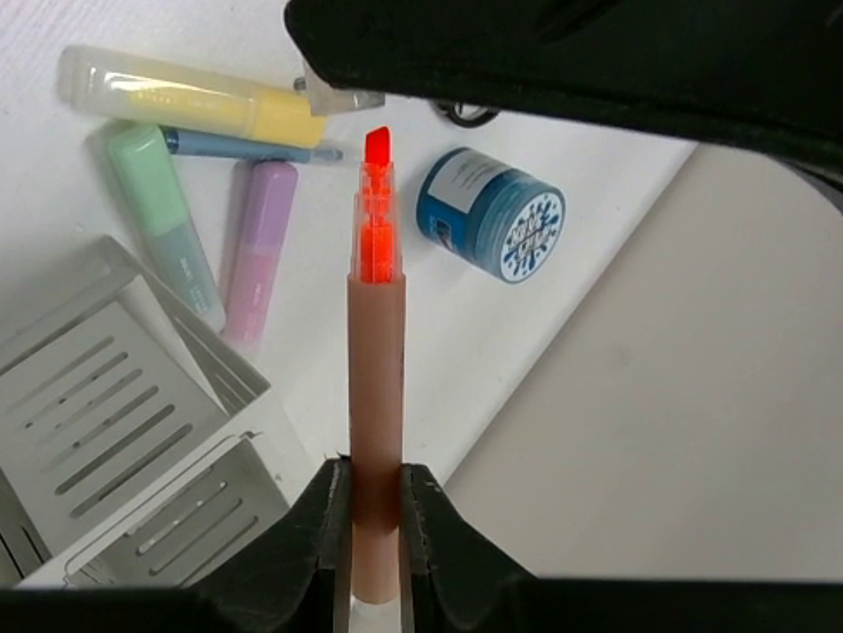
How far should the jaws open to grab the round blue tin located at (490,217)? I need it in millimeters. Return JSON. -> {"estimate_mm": 61}
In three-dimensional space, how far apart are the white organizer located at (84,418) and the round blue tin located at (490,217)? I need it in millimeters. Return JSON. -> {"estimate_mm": 254}
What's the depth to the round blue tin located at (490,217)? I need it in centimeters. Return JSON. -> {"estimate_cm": 40.0}
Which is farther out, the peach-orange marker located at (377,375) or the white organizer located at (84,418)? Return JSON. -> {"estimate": "white organizer"}
